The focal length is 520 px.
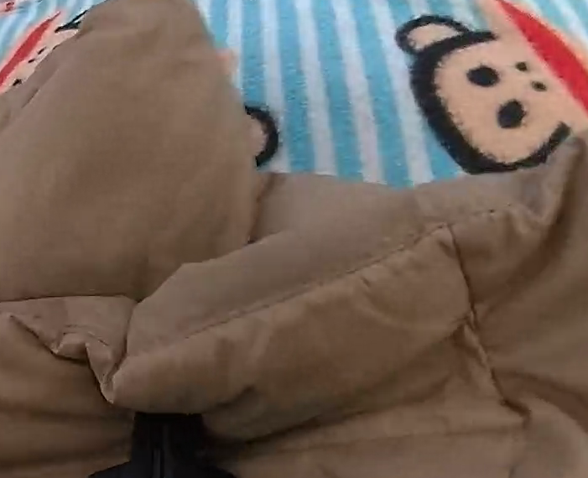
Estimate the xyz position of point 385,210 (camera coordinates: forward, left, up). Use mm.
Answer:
(106, -19, 6)

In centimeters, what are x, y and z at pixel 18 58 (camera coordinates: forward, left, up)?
(24.4, 14.5, 10.5)

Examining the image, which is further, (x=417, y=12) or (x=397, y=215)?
(x=417, y=12)

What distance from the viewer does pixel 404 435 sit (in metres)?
0.105

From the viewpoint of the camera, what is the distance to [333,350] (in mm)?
99

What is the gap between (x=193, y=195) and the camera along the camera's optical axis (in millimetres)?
124

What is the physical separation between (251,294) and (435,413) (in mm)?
48

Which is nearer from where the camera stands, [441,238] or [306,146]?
[441,238]

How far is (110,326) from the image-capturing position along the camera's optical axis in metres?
0.107

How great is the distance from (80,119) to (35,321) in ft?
0.164

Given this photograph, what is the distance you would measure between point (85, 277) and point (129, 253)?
1.2 centimetres

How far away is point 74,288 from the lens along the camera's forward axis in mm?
114

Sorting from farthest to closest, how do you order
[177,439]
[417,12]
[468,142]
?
[417,12] > [468,142] > [177,439]

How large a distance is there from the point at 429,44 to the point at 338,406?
12.8cm

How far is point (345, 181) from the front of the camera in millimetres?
137

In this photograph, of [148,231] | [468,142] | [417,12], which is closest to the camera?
[148,231]

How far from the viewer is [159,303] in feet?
0.344

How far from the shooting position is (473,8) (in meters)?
0.173

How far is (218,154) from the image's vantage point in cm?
12.7

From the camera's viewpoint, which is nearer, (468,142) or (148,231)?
(148,231)

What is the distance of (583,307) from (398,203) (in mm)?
47

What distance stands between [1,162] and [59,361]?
0.055 metres

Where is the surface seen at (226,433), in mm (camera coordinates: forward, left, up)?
(105, 13, -42)
